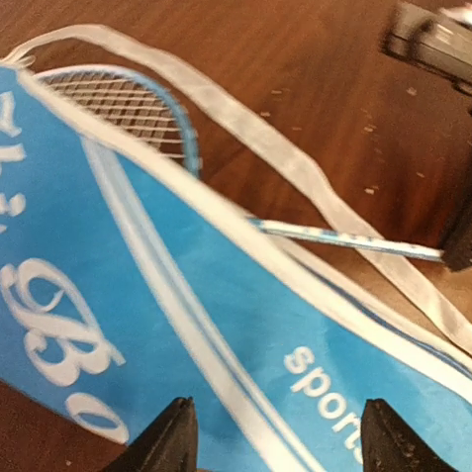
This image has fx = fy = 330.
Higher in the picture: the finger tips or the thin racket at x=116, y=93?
The thin racket at x=116, y=93
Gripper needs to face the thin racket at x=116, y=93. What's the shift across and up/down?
12.5 cm left, 10.3 cm up
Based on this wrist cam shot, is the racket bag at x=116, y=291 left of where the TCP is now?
Yes
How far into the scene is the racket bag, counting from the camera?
Roughly 15.7 cm
